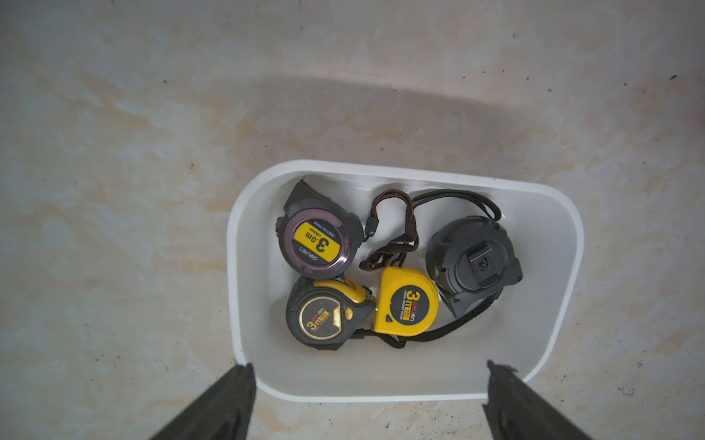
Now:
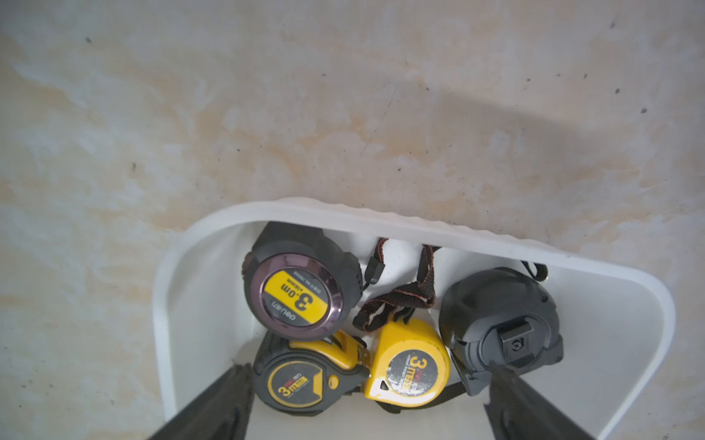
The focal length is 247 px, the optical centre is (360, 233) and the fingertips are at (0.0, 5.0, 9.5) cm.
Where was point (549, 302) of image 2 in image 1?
[501, 229]
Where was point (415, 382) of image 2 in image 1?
[413, 312]
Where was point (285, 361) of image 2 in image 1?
[311, 298]
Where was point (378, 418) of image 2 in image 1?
[386, 357]
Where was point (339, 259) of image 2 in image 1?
[345, 209]
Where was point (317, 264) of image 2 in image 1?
[330, 214]
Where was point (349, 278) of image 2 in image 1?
[353, 227]
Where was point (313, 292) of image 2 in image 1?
[328, 236]
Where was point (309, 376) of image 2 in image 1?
[330, 310]
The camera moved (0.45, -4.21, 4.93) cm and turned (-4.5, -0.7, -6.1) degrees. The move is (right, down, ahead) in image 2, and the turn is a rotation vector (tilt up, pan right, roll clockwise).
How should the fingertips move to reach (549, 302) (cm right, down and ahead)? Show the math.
Match in image 1: (501, 229)
Lens distortion: small
Without the rotation = (501, 229) rotated by (4.5, 0.7, 6.1) degrees = (506, 225)
Parallax in y = 225 − 302 = -77 px
Pixels from centre = 225 − 233 = -8 px
Depth = (focal length × move down − pixels from centre × move ahead) ÷ parallax = (247 × (-4.21) − (-8) × 4.93) ÷ (-77) = (-1039.87 − (-39.44)) ÷ (-77) = -1000.43 ÷ (-77) = 13.0 cm
Right of the camera ≈ 10.0 cm
Down from the camera ≈ 3.4 cm
From the fingertips = (right, down, depth) − fingertips = (10.0, 3.4, 13.0) − (0.0, 5.0, 9.5) = (10.0, -1.6, 3.5) cm
Between the fingers? no
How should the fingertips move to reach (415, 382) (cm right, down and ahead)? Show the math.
Match in image 1: (413, 312)
Lens distortion: small
Without the rotation = (413, 312) rotated by (4.5, 0.7, 6.1) degrees = (407, 296)
Parallax in y = 296 − 382 = -86 px
Pixels from centre = 296 − 233 = 63 px
Depth = (focal length × move down − pixels from centre × move ahead) ÷ parallax = (247 × (-4.21) − 63 × 4.93) ÷ (-86) = (-1039.87 − 310.59) ÷ (-86) = -1350.46 ÷ (-86) = 15.7 cm
Right of the camera ≈ 3.5 cm
Down from the camera ≈ 8.9 cm
From the fingertips = (right, down, depth) − fingertips = (3.5, 8.9, 15.7) − (0.0, 5.0, 9.5) = (3.5, 3.9, 6.2) cm
Between the fingers? no
